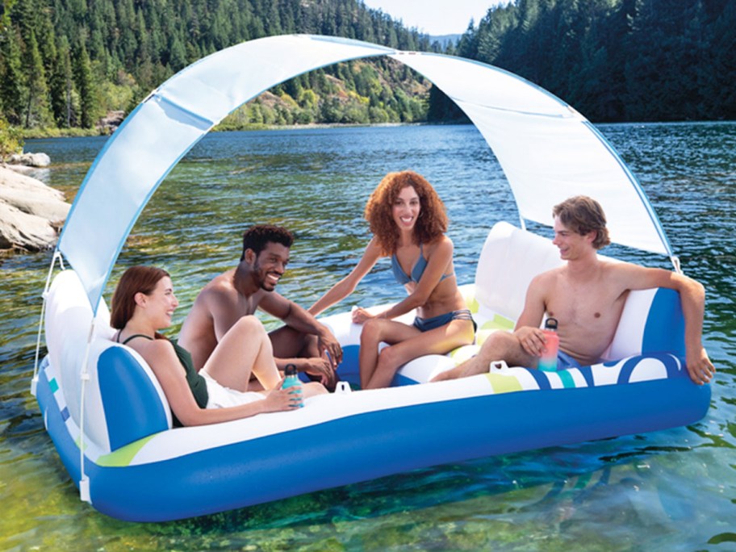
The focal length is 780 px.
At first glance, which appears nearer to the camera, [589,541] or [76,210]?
[589,541]

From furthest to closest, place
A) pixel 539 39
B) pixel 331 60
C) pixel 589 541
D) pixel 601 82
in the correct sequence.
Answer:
pixel 539 39 → pixel 601 82 → pixel 331 60 → pixel 589 541

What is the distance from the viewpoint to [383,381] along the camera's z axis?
461 centimetres

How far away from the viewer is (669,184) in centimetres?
1725

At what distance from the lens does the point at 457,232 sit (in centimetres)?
1277

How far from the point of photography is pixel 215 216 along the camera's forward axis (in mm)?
15625

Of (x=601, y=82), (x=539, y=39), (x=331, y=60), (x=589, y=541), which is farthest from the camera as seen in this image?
(x=539, y=39)

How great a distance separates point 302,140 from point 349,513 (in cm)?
5831

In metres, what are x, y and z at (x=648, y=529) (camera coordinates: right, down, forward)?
(1.24, 1.12, 3.46)

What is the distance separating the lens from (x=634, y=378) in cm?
417

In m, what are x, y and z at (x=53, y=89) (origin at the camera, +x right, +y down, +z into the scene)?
(-27.57, -16.31, 68.69)

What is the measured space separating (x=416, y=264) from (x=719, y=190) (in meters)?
12.7

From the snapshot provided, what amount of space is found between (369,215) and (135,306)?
1.76 meters

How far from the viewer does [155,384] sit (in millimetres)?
3469

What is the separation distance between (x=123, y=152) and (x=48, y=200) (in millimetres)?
10321

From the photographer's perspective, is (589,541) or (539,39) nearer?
(589,541)

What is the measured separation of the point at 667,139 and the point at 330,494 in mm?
31621

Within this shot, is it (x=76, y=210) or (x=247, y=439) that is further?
(x=76, y=210)

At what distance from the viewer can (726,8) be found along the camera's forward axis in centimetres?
5016

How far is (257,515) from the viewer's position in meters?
3.68

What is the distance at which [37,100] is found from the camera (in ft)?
213

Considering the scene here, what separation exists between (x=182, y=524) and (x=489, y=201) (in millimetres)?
14091

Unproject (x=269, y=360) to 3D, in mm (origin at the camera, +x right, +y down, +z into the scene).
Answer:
(-517, 441, 4094)
